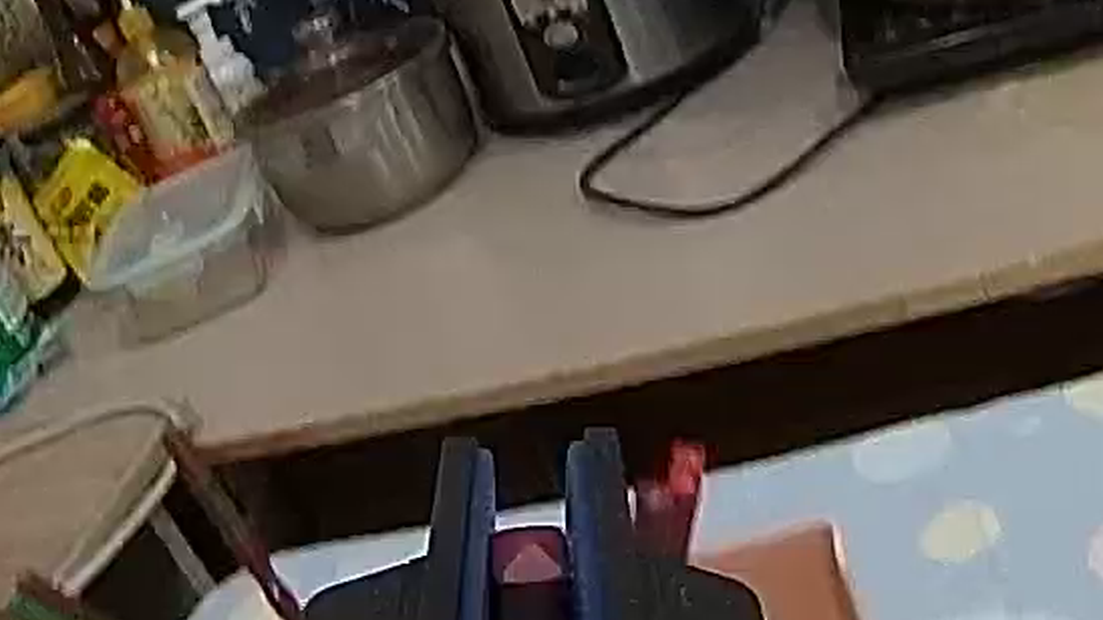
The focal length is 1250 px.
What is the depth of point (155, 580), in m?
0.781
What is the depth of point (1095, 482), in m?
0.483
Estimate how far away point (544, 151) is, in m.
0.979
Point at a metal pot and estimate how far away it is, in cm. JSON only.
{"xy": [363, 131], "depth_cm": 94.7}
